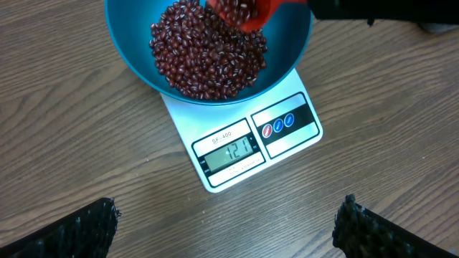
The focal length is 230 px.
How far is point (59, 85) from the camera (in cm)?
26.9
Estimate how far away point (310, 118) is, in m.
0.272
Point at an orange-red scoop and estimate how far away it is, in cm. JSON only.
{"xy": [257, 22], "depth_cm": 16.9}
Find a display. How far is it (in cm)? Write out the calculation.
Location: (233, 151)
Opposite edges: (207, 164), (250, 144)
Apparent span = √((250 − 207)² + (164 − 144)²) = 47 px
True span ≈ 5.2 cm
Distance = focal length × true span ÷ apparent span = 230 × 5.2 ÷ 47 = 25.4 cm
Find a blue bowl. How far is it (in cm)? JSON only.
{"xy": [131, 14], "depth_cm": 21.1}
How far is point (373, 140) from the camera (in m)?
0.294
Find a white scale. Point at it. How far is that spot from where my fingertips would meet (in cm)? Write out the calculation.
Where the fingertips would meet: at (227, 212), depth ≈ 9.5 cm
White scale: at (239, 136), depth ≈ 26.0 cm
Forward = object depth − fingertip depth = 26.0 − 9.5 = 16.5 cm
Right of the fingertips ≈ 1.2 cm
Down from the fingertips ≈ -2.6 cm
Straight-line distance = √(forward² + right² + down²) = √(16.5² + 1.2² + (-2.6)²) = 16.7 cm
